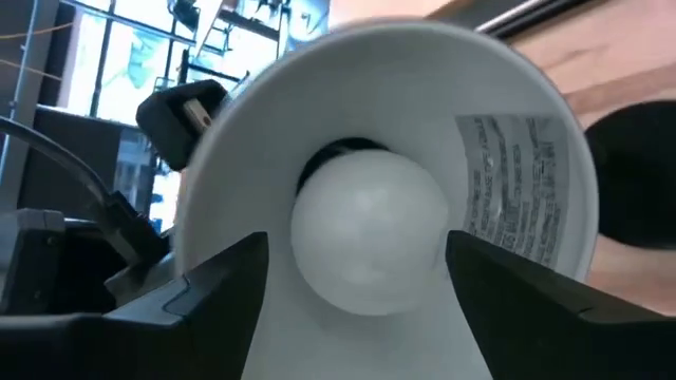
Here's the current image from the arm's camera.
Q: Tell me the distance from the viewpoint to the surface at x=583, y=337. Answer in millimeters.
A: Its depth is about 56mm.
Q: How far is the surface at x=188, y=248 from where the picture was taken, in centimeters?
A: 12.2cm or so.
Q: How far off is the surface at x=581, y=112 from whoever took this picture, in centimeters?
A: Its depth is about 39.4cm.
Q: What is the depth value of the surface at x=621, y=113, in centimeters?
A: Looks like 35.8cm.
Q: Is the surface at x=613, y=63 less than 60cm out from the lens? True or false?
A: true
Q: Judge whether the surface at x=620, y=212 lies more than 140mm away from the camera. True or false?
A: true
